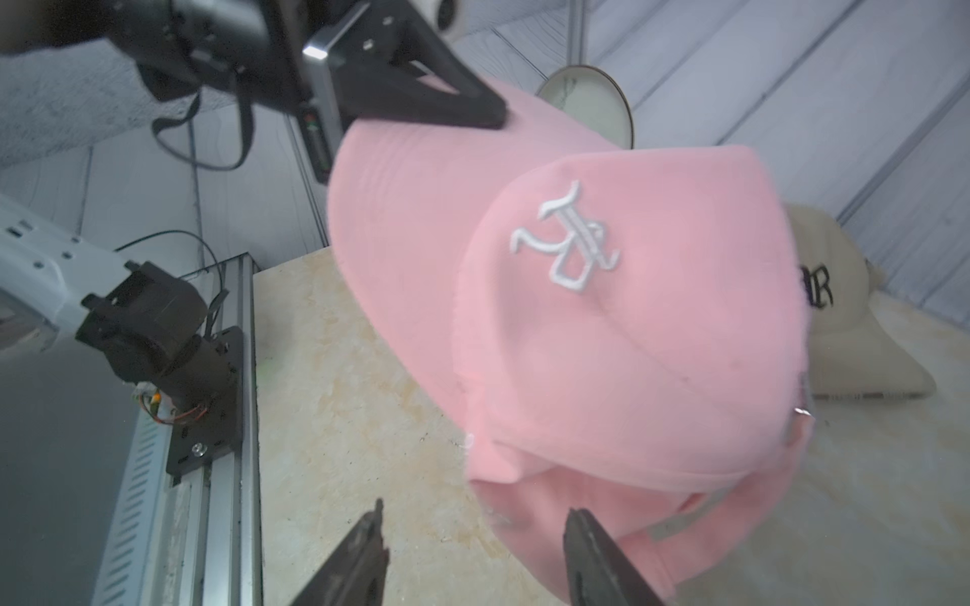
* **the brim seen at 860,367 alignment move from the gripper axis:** 0.327 metres to the right / 0.074 metres down
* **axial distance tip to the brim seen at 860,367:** 0.185 metres
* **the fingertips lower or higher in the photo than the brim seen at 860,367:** lower
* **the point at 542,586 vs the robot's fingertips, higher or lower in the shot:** lower
